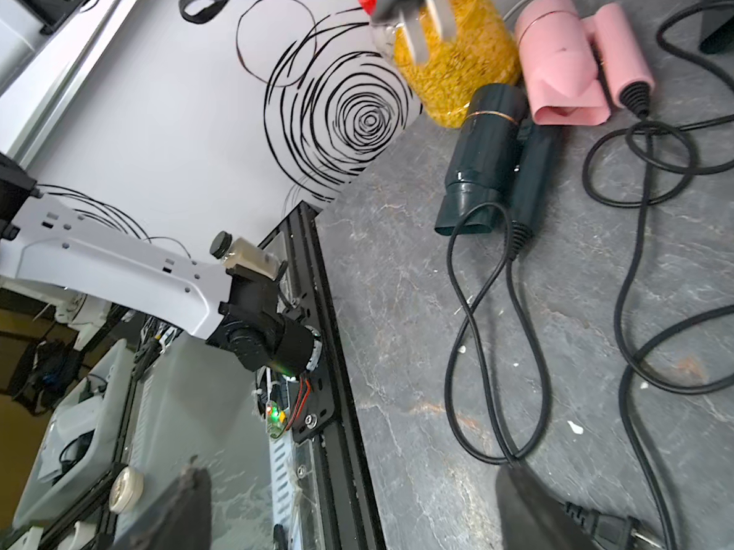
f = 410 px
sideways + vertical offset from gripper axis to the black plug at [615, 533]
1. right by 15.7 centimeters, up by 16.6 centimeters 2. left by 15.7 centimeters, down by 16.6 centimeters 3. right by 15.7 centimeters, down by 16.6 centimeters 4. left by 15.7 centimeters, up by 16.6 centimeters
3.
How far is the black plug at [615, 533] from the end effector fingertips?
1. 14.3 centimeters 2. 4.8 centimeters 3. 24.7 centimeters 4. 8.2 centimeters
3.
